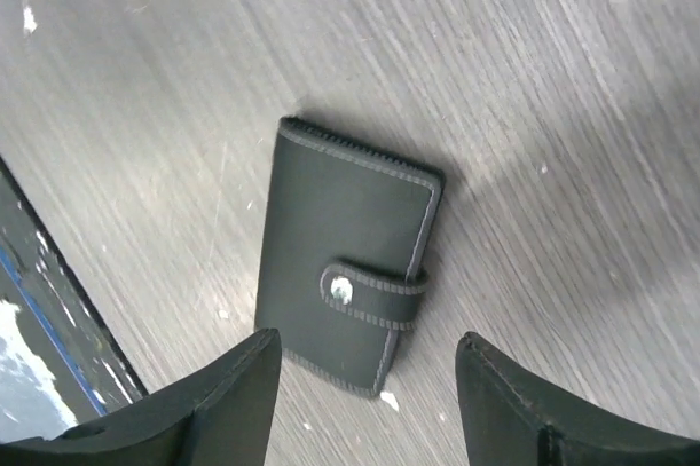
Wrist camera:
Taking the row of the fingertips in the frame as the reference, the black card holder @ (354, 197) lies above it.
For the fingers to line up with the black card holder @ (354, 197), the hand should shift 4 millimetres left.
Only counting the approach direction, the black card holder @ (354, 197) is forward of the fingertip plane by 65 millimetres.
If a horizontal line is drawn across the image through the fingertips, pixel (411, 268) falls above it.
